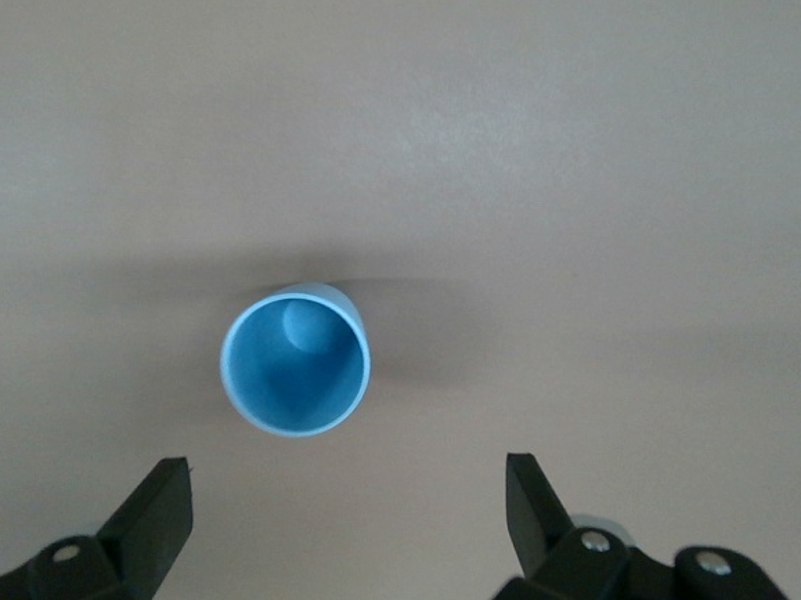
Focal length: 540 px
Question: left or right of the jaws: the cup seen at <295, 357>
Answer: left

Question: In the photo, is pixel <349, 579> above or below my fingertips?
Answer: below

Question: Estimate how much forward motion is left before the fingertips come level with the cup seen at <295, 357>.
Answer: 0.203 meters

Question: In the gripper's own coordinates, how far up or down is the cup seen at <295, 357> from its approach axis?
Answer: down by 0.024 meters

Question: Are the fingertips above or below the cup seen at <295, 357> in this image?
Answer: below

